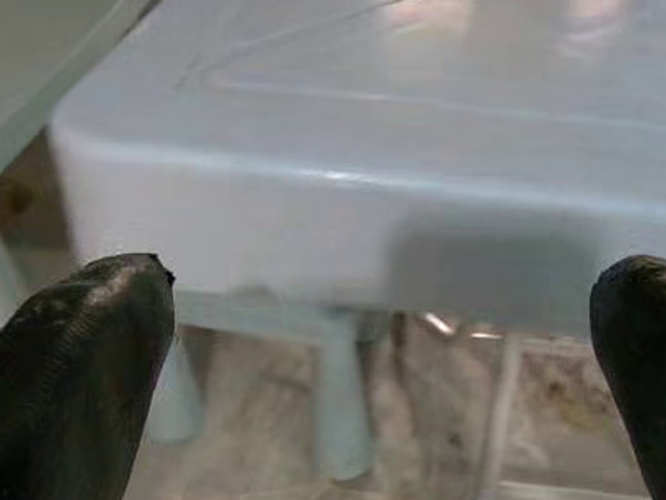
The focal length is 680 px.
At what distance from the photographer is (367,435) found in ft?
2.918

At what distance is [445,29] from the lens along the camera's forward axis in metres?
0.219

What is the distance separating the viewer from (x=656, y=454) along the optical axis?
84 millimetres

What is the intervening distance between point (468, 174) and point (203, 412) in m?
0.901

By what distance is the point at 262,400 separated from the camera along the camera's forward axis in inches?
39.56

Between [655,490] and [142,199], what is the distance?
0.123 meters

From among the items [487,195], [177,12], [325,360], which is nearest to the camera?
[487,195]

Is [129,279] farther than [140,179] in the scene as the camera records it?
No

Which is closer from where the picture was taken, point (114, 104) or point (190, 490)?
point (114, 104)

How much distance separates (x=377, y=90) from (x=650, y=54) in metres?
0.090

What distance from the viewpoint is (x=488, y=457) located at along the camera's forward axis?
0.732 metres

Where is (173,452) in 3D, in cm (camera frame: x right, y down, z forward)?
(-22.1, 28.1, 93.8)

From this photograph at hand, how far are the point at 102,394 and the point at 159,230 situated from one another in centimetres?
9.1

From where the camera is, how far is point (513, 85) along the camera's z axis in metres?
0.186

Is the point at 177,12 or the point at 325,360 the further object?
the point at 325,360

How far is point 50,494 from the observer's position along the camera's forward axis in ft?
0.209

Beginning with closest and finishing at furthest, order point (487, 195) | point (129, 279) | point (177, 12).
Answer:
point (129, 279) → point (487, 195) → point (177, 12)

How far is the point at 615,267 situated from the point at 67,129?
12.8 cm

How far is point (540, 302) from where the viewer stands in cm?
15.6

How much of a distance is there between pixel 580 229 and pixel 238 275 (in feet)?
0.263

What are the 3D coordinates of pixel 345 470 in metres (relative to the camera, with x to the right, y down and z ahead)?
(0.017, 0.292, 0.891)

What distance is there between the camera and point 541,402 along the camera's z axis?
3.337 ft

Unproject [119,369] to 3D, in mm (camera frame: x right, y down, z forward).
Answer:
(-26, 15, 82)
